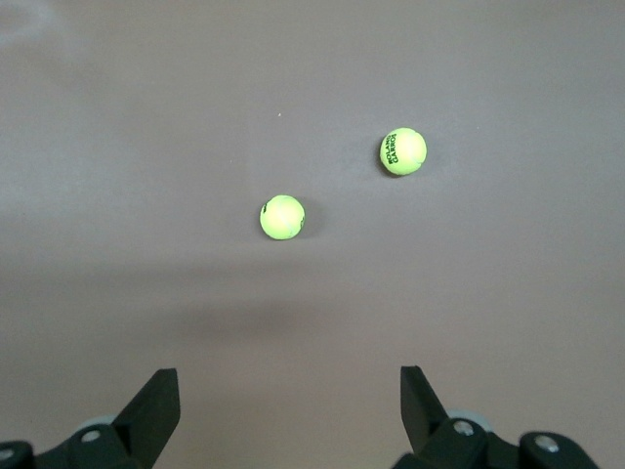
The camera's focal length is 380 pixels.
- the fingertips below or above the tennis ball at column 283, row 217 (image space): below
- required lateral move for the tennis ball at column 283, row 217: left
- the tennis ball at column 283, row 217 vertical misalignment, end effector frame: up: 0.041 m
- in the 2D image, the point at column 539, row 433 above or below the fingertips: below
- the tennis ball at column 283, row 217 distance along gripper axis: 0.401 m
